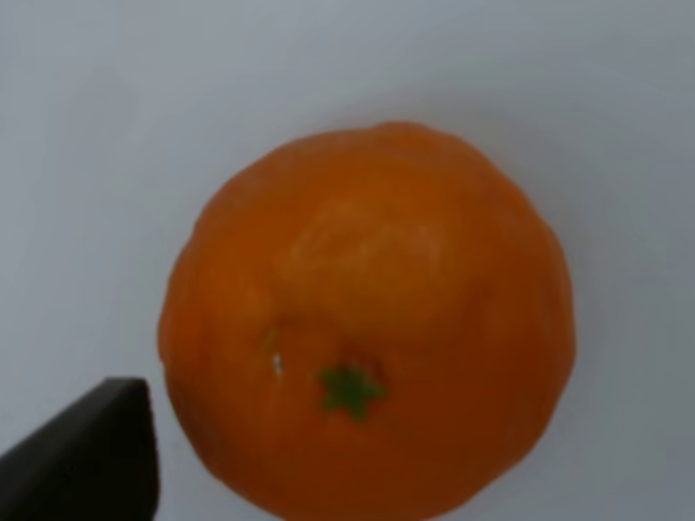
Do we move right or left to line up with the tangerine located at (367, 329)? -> Left.
